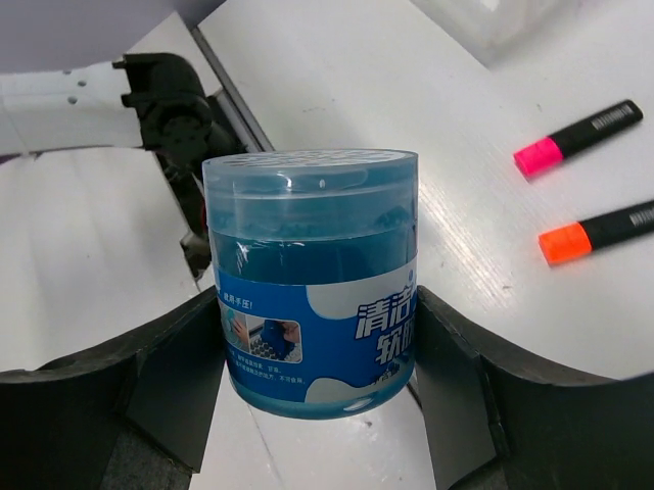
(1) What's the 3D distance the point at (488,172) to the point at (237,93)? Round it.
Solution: Around 34 centimetres.
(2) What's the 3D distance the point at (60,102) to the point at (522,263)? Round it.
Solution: Around 41 centimetres.
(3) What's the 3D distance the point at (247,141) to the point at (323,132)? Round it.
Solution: Around 10 centimetres.
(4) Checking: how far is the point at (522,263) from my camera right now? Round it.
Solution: Around 35 centimetres.
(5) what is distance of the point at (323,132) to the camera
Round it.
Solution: Around 46 centimetres.
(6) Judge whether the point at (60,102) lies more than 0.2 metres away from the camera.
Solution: Yes.
